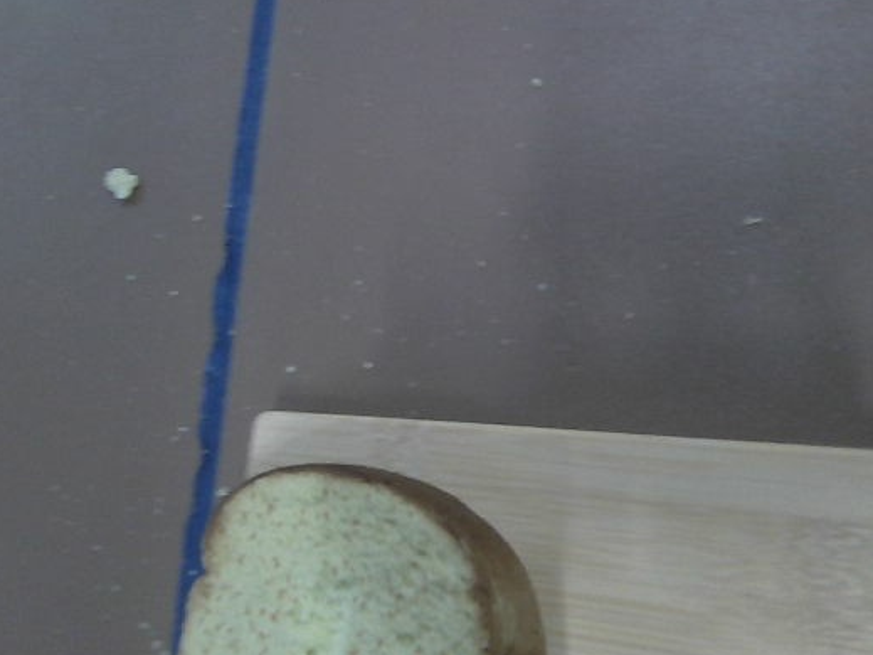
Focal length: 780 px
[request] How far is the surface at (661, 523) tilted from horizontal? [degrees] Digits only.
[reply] 5
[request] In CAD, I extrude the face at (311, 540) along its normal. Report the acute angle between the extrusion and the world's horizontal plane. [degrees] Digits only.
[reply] 87
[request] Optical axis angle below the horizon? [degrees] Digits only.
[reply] 67
